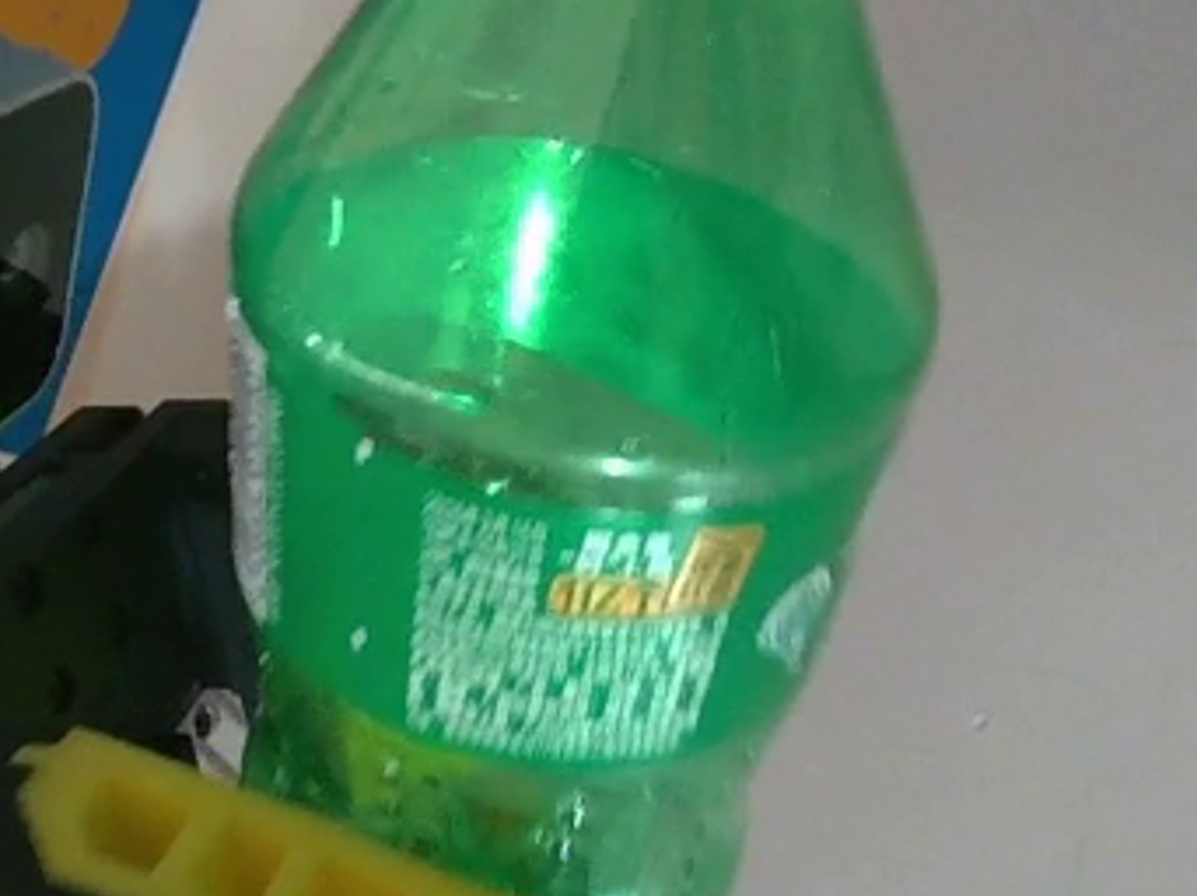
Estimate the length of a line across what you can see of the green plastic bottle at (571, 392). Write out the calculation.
True span: about 5.7 cm
Edges: (236, 392), (911, 392)
Span in the image = 911 - 236 = 675 px
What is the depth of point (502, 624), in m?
0.12
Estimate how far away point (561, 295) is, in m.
0.10
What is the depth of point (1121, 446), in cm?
42.8
